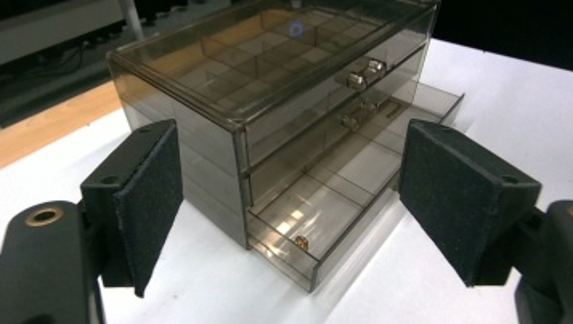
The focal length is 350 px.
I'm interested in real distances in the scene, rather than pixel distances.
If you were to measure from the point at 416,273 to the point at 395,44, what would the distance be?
0.541 feet

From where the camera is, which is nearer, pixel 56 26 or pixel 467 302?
pixel 467 302

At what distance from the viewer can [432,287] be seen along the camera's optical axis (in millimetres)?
218

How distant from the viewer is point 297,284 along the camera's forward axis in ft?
0.715

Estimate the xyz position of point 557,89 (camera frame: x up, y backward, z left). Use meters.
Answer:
(0.078, -0.383, -0.287)

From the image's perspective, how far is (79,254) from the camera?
0.194 feet

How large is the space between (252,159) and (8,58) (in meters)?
1.577

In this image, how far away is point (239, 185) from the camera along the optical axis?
19.1cm

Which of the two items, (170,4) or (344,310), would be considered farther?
(170,4)

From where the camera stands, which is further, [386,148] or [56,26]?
[56,26]

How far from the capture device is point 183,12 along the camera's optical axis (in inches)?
87.16

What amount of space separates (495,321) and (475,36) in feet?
2.331

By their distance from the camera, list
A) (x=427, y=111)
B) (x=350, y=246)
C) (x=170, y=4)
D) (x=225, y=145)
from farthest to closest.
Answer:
(x=170, y=4) > (x=427, y=111) > (x=350, y=246) > (x=225, y=145)

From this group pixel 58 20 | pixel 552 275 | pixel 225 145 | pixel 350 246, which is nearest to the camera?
pixel 552 275

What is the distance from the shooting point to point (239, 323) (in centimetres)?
19.9

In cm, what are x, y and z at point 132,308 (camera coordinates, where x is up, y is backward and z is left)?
(-8.8, -20.4, 9.3)

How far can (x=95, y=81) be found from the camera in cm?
162.1

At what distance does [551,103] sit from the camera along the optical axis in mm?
365

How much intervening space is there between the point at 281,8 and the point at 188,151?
0.610 ft

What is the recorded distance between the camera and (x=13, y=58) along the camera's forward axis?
1290 millimetres

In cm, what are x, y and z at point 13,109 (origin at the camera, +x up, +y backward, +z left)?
(23.0, -144.6, 120.2)

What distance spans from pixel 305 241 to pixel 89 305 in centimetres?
18.9

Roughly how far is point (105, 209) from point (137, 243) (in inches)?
0.44
